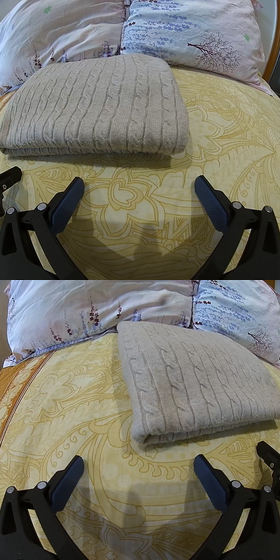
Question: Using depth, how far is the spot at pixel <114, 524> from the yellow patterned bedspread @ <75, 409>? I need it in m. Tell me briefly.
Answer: About 0.126 metres.

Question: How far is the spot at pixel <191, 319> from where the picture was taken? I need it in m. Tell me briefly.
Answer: 0.249 metres, roughly.

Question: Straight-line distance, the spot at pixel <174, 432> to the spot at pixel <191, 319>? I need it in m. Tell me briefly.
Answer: It comes to 0.325 metres.

